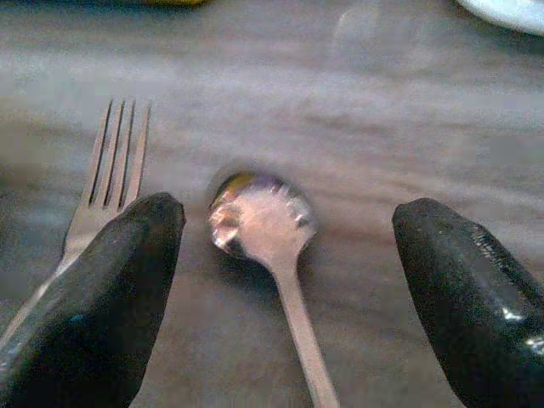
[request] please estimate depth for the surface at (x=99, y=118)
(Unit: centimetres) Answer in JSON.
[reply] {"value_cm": 19.4}
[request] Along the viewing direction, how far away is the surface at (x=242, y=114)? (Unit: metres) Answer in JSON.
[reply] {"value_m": 0.194}
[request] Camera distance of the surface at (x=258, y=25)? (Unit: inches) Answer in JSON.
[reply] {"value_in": 11.4}
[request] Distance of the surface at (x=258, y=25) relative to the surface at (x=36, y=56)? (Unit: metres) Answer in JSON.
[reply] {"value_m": 0.177}
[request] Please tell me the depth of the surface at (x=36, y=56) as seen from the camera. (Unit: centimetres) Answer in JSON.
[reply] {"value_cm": 26.1}
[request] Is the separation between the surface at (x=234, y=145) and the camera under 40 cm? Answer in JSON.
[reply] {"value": true}
